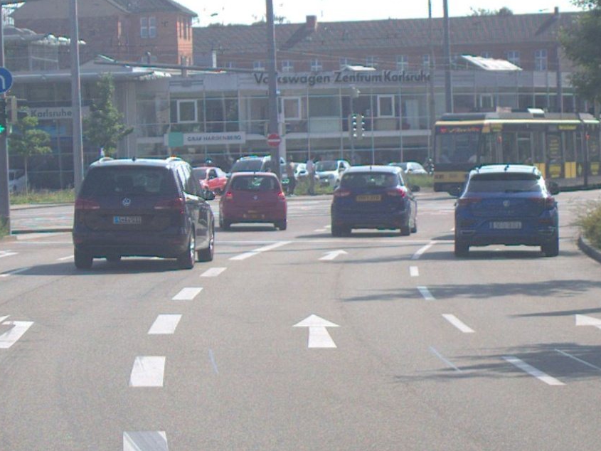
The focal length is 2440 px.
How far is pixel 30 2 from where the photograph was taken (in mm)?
54661

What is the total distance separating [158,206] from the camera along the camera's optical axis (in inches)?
1460

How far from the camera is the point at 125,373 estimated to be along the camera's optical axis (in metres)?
18.9

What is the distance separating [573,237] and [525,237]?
0.82 meters

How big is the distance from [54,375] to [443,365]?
3222 millimetres

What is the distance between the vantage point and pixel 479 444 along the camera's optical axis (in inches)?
549

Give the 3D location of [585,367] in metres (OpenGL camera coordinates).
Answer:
(2.27, -1.12, -19.62)

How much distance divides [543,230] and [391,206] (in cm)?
1310

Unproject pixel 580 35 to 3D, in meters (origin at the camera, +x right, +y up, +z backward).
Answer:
(5.41, 3.66, -47.63)

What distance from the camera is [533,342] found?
22273mm

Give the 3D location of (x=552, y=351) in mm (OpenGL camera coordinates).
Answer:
(2172, -1075, -21262)

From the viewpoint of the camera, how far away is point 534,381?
17.9 m

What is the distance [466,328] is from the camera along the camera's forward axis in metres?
24.3

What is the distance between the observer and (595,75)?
46602mm

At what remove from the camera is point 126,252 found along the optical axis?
37.8m
